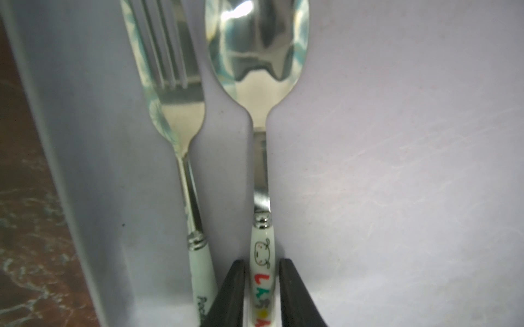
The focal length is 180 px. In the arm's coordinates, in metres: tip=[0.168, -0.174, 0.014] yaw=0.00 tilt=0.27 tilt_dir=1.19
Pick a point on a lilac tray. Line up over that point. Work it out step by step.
Lilac tray: at (397, 169)
Where the gripper would land: (261, 266)
Offset right in the image ~ 0.068 m
Offset up in the image ~ 0.047 m
Image right, in the arm's axes = (cos(yaw), sin(yaw)) = (cos(0.00), sin(0.00)) = (1.000, 0.000)
Image up, in the arm's axes = (-sin(yaw), cos(yaw)) = (0.000, 1.000)
Move = offset right * image right + offset up * image up = 0.068 * (1.000, 0.000) + 0.047 * (0.000, 1.000) = (0.068, 0.047) m
New position = tip + move = (0.168, -0.174) + (0.068, 0.047) = (0.236, -0.127) m
Length of the move = sqrt(0.068**2 + 0.047**2) = 0.083 m
Lined up to begin with (within 0.02 m)? 0.083 >= 0.02, so no
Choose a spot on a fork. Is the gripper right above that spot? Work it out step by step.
Fork: at (169, 99)
Where the gripper would land: (261, 266)
Offset right in the image ~ -0.037 m
Offset up in the image ~ 0.077 m
Image right, in the arm's axes = (cos(yaw), sin(yaw)) = (cos(0.00), sin(0.00)) = (1.000, 0.000)
Image up, in the arm's axes = (-sin(yaw), cos(yaw)) = (0.000, 1.000)
Move = offset right * image right + offset up * image up = -0.037 * (1.000, 0.000) + 0.077 * (0.000, 1.000) = (-0.037, 0.077) m
New position = tip + move = (0.168, -0.174) + (-0.037, 0.077) = (0.131, -0.097) m
Length of the move = sqrt((-0.037)**2 + 0.077**2) = 0.085 m
Lined up (within 0.02 m)? 0.085 >= 0.02, so no
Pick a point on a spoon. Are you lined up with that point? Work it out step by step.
Spoon: at (258, 56)
Where the gripper would land: (261, 266)
Offset right in the image ~ -0.001 m
Offset up in the image ~ 0.092 m
Image right, in the arm's axes = (cos(yaw), sin(yaw)) = (cos(0.00), sin(0.00)) = (1.000, 0.000)
Image up, in the arm's axes = (-sin(yaw), cos(yaw)) = (0.000, 1.000)
Move = offset right * image right + offset up * image up = -0.001 * (1.000, 0.000) + 0.092 * (0.000, 1.000) = (-0.001, 0.092) m
New position = tip + move = (0.168, -0.174) + (-0.001, 0.092) = (0.167, -0.082) m
Length of the move = sqrt((-0.001)**2 + 0.092**2) = 0.092 m
Lined up (within 0.02 m)? 0.092 >= 0.02, so no
